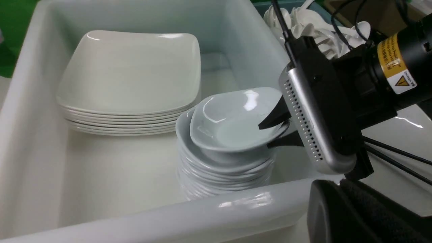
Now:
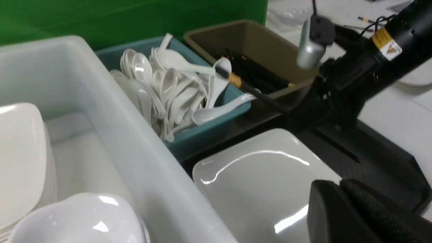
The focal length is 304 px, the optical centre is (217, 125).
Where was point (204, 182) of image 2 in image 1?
hidden
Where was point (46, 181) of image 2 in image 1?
[198, 90]
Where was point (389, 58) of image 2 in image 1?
moved
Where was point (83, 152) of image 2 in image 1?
[220, 83]
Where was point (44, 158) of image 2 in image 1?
[198, 74]
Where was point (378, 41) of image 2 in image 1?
moved
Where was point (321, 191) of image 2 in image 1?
on the gripper
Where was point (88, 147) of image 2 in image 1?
[224, 80]
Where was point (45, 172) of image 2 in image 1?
[198, 84]
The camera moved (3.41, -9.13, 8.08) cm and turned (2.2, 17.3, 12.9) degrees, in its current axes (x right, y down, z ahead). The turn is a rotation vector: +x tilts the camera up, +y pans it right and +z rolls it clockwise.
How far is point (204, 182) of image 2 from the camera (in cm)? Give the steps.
Match in image 1: hidden, so can't triangulate
Depth by eye ≈ 51.4 cm
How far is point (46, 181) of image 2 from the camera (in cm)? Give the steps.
Match in image 1: (198, 90)
Lens distortion: small
Without the rotation = (198, 90) rotated by (-2.2, -17.3, -12.9) degrees = (95, 116)
Shift in y = 116 - 181 = -65 px
Pixels from centre = 116 - 125 = -9 px
Depth = (focal length · move down - pixels from centre · move ahead) / shift = (304 · (-9.13) - (-9) · 8.08) / (-65) = (-2775.52 - (-72.72)) / (-65) = -2702.8 / (-65) = 41.6 cm
